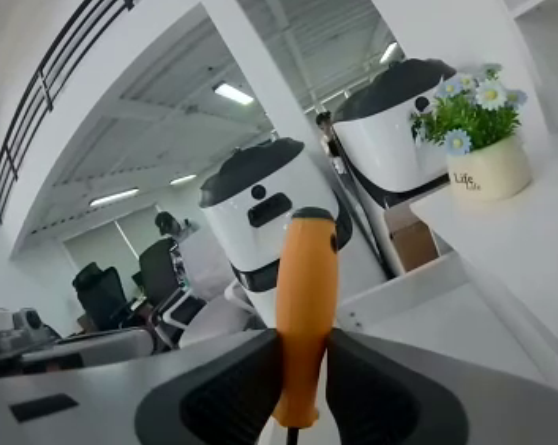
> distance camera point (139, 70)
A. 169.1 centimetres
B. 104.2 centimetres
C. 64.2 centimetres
A. 169.1 centimetres
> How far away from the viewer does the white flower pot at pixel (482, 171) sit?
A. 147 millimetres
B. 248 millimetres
B. 248 millimetres
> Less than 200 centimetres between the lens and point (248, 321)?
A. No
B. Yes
B. Yes
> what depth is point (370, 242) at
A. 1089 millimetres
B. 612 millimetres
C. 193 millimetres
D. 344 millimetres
A. 1089 millimetres
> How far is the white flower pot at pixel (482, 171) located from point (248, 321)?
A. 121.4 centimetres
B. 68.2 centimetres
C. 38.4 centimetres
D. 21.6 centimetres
A. 121.4 centimetres
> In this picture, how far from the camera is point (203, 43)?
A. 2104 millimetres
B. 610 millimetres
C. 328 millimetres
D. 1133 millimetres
A. 2104 millimetres
